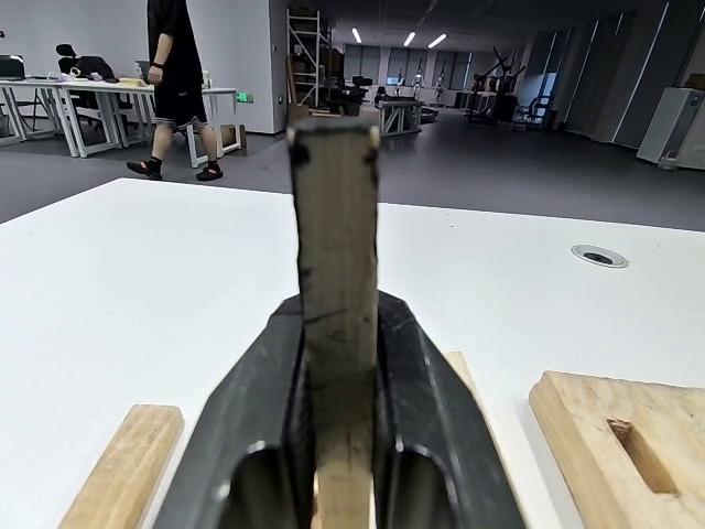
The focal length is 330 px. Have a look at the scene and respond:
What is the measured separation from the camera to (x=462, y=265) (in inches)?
14.23

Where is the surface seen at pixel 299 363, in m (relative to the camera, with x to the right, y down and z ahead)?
(-0.010, 0.015, 0.062)

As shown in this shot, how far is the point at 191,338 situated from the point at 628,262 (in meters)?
0.468

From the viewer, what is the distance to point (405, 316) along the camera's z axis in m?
0.074

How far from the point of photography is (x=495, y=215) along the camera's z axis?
1.664ft

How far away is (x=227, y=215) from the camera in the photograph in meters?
0.438

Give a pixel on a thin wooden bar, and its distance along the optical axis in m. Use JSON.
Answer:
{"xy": [336, 220], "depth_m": 0.049}

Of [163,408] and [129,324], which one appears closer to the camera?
[163,408]

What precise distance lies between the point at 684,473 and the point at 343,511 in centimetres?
15.9

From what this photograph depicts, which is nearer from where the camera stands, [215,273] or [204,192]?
[215,273]

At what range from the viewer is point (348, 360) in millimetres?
59

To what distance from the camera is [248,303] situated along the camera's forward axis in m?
0.276

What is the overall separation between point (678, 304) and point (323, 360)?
0.411m

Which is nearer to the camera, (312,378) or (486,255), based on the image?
(312,378)

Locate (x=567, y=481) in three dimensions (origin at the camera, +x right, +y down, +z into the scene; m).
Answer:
(0.102, 0.094, 0.158)

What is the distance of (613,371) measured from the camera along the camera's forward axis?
0.233 metres

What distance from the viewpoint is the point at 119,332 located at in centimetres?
23.8

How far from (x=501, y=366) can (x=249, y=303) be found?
19.8 cm
